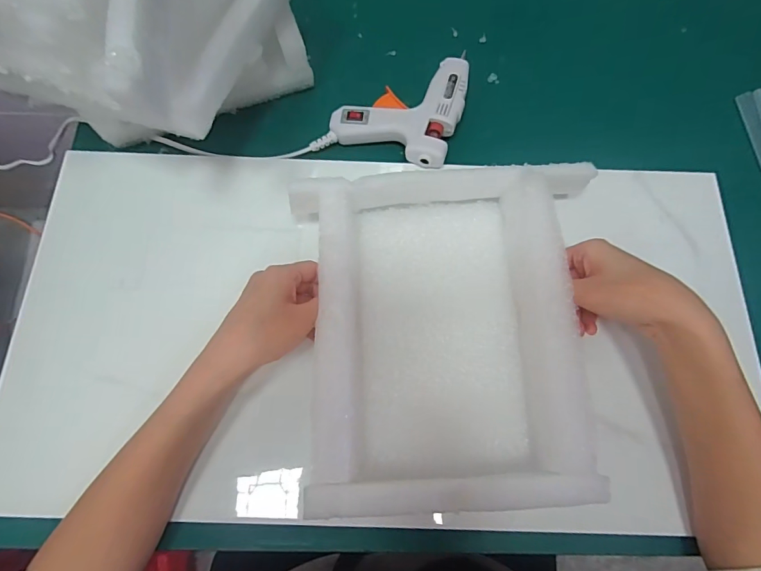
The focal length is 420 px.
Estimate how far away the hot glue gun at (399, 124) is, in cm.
39.5
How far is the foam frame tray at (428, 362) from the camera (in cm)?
29.0
